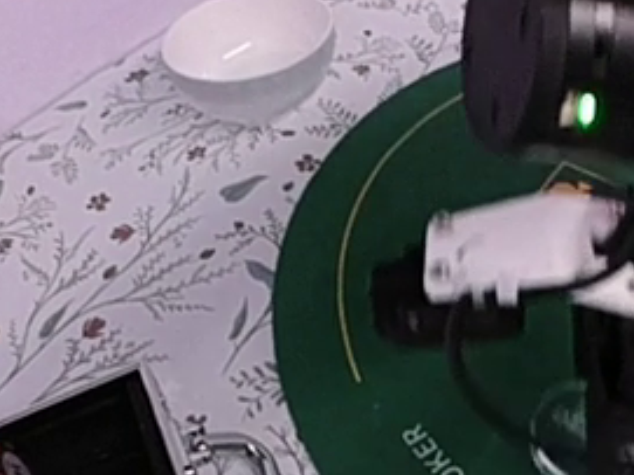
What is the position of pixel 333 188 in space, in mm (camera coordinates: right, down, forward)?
(10, -30, 492)

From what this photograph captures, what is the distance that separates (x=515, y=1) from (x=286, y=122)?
0.380m

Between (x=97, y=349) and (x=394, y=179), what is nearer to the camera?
(x=97, y=349)

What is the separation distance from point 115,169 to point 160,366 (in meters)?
0.178

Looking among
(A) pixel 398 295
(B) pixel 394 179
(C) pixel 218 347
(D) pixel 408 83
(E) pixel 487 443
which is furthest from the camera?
(D) pixel 408 83

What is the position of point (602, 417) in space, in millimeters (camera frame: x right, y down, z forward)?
(91, 57, 239)

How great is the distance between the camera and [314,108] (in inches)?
21.79

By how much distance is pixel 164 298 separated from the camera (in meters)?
0.453

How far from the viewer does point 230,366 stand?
41.3 centimetres

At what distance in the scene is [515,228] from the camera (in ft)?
0.855

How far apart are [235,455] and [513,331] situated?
170 mm

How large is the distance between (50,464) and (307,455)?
129 mm

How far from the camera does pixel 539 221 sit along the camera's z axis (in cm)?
26.0

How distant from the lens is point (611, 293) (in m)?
0.241

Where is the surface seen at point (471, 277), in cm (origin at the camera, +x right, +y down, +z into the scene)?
(4.9, 1.2, 25.0)

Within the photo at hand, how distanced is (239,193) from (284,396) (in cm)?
15.7

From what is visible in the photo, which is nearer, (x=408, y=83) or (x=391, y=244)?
(x=391, y=244)

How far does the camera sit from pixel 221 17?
55.5cm

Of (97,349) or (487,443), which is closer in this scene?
(487,443)

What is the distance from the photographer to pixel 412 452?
1.181ft

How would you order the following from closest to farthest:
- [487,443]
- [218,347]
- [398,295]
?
1. [398,295]
2. [487,443]
3. [218,347]

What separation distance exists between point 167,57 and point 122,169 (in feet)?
0.274

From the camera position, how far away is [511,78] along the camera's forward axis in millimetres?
179
